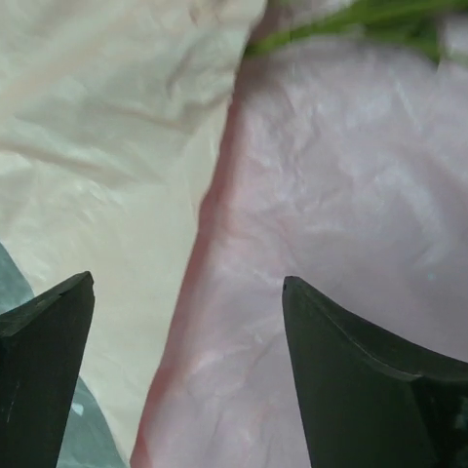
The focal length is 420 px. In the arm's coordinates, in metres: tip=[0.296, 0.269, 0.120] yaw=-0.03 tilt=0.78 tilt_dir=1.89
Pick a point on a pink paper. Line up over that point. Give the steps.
Pink paper: pixel (381, 155)
Spot straight below the gripper: (249, 239)
Error right in the picture ≈ 0.069 m
Error up in the picture ≈ 0.048 m
Picture right, in the arm's axes = (cos(yaw), sin(yaw)) = (cos(-0.03), sin(-0.03)) = (1.000, -0.030)
Picture up, in the arm's axes = (-sin(yaw), cos(yaw)) = (0.030, 1.000)
Move = error right * picture right + error up * picture up = 0.069 * (1.000, -0.030) + 0.048 * (0.030, 1.000) = (0.070, 0.046) m
Goal = tip + move = (0.296, 0.269) + (0.070, 0.046) = (0.366, 0.315) m
Length of the move = sqrt(0.070^2 + 0.046^2) = 0.084 m
Already lined up (within 0.02 m)? 0.084 >= 0.02, so no
